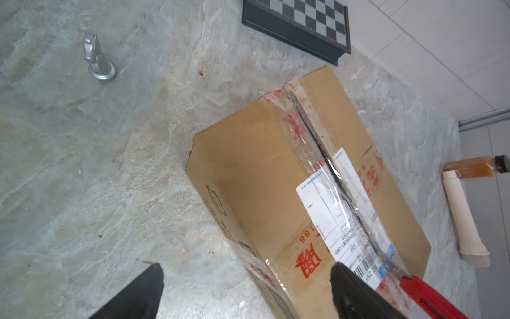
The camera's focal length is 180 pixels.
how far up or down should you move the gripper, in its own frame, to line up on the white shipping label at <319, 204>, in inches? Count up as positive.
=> -1.0
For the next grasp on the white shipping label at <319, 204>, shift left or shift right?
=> right
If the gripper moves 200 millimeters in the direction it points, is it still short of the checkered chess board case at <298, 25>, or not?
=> yes
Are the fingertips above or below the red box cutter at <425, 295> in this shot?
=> above
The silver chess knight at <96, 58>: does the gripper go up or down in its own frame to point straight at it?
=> up
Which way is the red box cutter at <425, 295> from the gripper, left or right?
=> right
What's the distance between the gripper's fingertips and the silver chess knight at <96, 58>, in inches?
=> 11.0
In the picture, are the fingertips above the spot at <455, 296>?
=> yes
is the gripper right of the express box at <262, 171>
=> no
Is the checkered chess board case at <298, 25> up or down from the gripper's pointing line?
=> up
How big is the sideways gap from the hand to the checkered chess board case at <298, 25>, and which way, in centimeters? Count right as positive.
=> 10.9
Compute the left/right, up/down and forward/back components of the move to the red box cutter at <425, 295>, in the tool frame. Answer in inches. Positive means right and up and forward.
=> [6.6, -3.2, 1.4]
